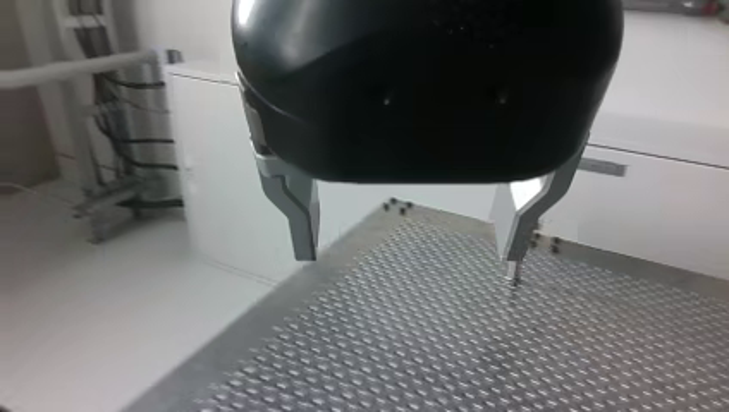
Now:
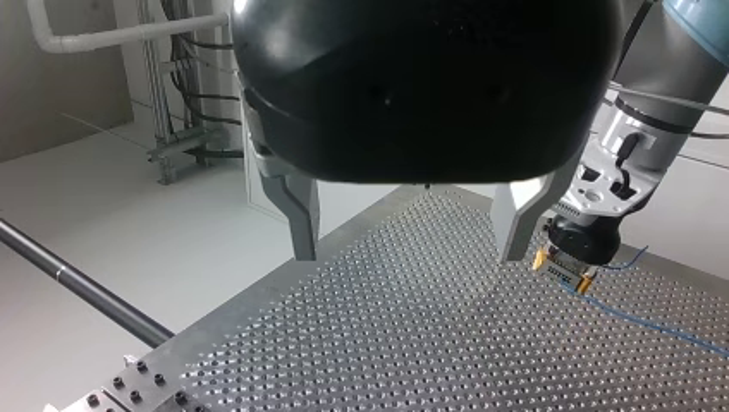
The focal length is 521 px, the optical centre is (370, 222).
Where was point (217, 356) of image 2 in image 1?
out of view
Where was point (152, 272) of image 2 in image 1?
[80, 346]
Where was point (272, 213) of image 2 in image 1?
[226, 267]
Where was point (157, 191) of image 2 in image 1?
[89, 251]
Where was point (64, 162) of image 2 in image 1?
out of view
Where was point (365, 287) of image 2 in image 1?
[343, 350]
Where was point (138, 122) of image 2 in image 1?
[66, 178]
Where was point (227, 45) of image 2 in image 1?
[156, 84]
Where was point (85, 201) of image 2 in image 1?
[1, 270]
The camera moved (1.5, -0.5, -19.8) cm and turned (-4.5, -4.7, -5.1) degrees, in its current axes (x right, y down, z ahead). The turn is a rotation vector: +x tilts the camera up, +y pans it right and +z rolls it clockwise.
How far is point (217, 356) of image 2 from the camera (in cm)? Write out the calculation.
In image 1: out of view, so can't triangulate
Depth by eye ≈ 62.2 cm
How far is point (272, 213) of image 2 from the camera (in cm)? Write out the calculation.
In image 1: (226, 267)
Lens distortion: small
With the camera's turn undone = (226, 267) rotated by (4.5, 4.7, 5.1) degrees = (270, 215)
Parallax in x = 270 − 272 = -2 px, too small to triangulate
Depth by eye ≈ 219.2 cm
